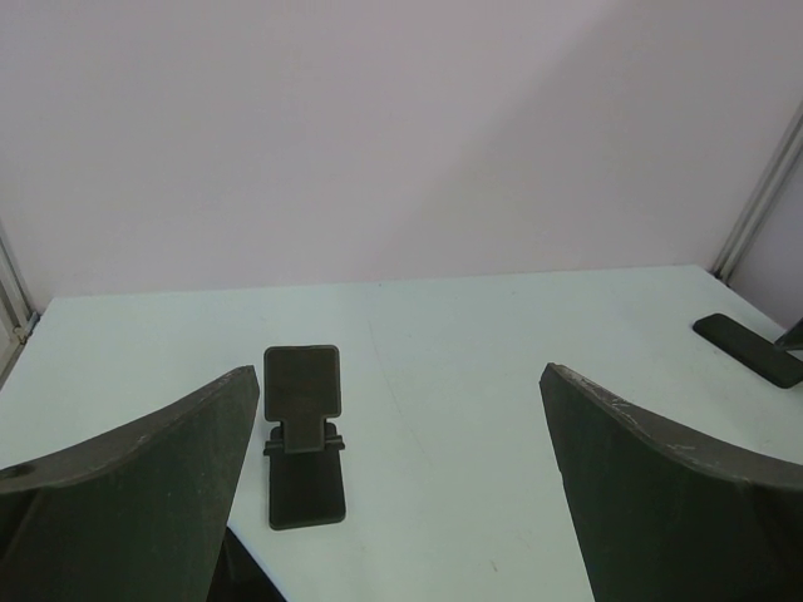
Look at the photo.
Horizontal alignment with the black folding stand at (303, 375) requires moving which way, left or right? Left.
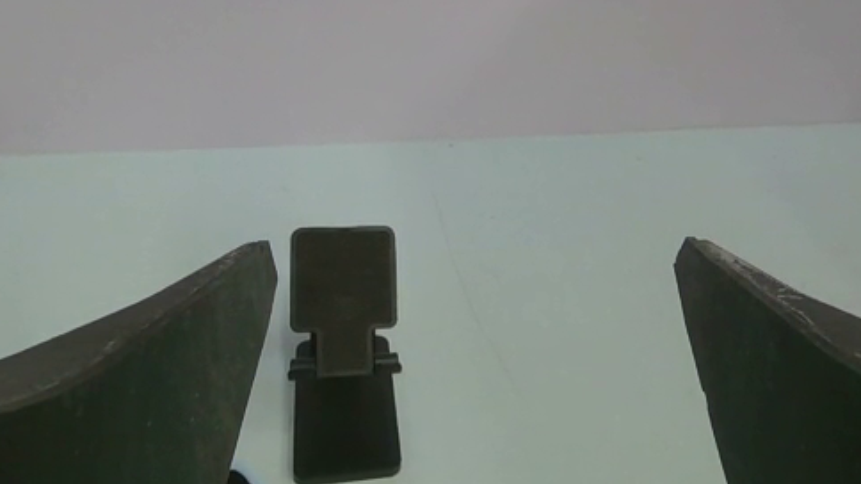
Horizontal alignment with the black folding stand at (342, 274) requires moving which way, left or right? Left.
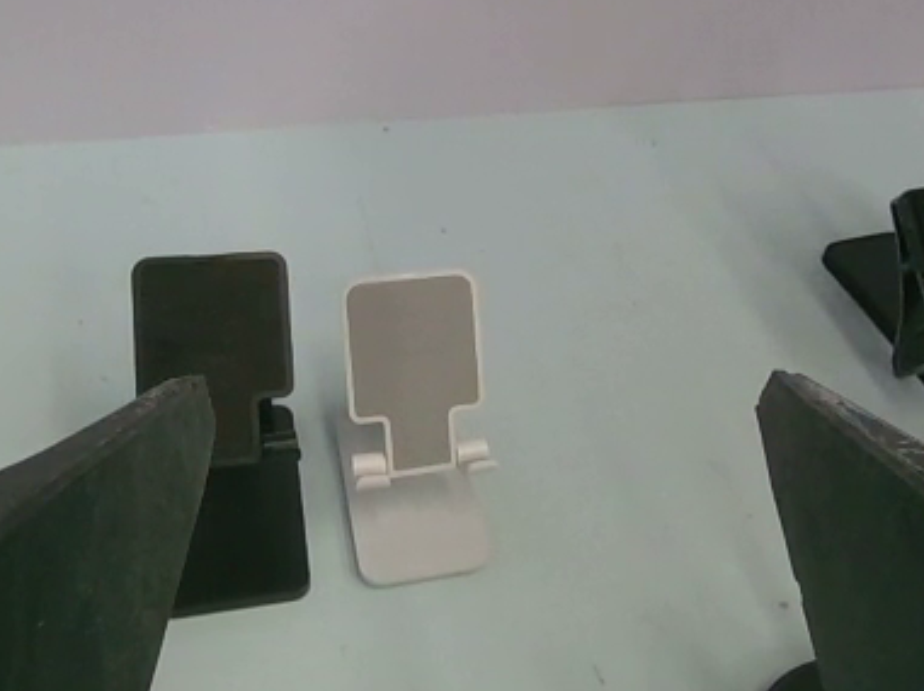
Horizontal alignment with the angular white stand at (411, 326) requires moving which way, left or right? Left.
